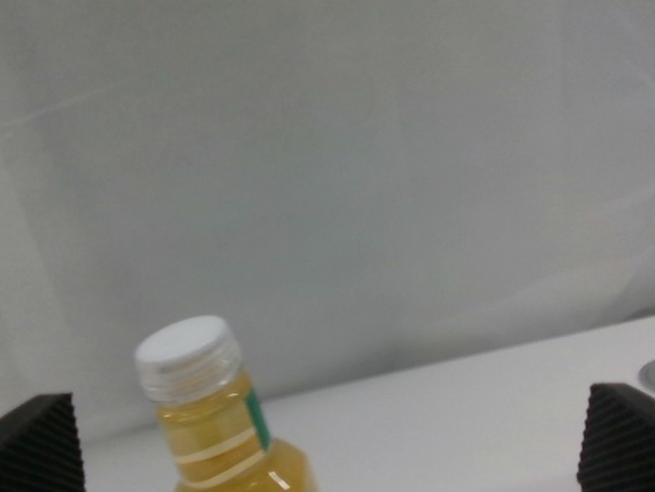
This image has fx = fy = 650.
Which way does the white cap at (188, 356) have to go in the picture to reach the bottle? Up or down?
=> down
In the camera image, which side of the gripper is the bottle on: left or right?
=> left
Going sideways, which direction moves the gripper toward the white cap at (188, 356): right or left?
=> left
